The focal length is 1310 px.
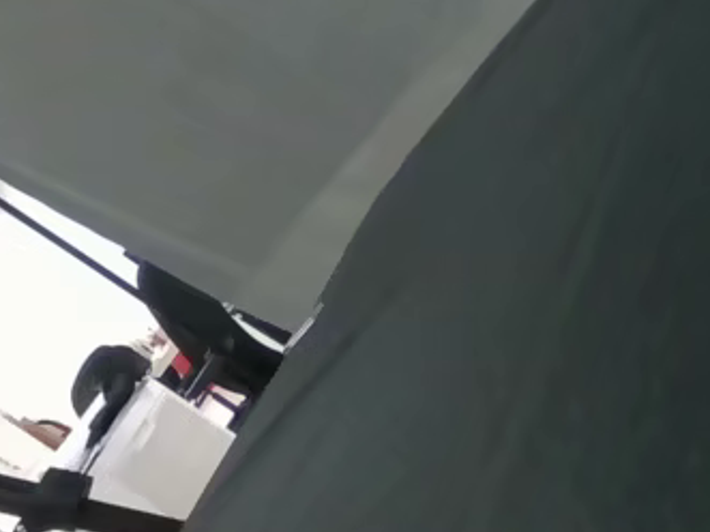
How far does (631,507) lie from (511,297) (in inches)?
6.71

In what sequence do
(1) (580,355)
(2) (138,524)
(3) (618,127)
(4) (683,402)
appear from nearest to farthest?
1. (4) (683,402)
2. (1) (580,355)
3. (3) (618,127)
4. (2) (138,524)

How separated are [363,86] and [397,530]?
1.108 metres

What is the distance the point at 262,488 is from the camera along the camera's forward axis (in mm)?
593

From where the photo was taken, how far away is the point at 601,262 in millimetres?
321

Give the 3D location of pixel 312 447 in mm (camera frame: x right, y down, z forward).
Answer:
(-18, 75, 542)

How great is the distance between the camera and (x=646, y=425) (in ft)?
0.757

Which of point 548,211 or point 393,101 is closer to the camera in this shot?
point 548,211

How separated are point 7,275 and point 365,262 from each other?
6.302 metres

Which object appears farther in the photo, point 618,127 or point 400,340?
point 400,340

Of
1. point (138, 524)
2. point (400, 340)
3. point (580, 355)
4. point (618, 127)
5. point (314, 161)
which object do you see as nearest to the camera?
point (580, 355)

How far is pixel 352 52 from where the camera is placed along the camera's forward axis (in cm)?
138.1

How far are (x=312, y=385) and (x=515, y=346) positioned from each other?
1.065 ft

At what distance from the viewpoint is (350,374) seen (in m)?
0.571

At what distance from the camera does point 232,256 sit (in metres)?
1.672

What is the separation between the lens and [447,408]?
372mm

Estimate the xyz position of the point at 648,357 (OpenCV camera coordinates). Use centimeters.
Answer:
(5.5, 1.7, 25.1)

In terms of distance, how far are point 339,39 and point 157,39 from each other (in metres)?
0.206

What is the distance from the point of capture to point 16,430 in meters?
6.797

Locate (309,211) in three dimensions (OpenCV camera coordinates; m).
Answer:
(-0.054, -0.066, 1.569)

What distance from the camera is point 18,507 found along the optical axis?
813mm

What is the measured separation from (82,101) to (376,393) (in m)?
1.113

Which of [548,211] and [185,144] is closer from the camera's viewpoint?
[548,211]
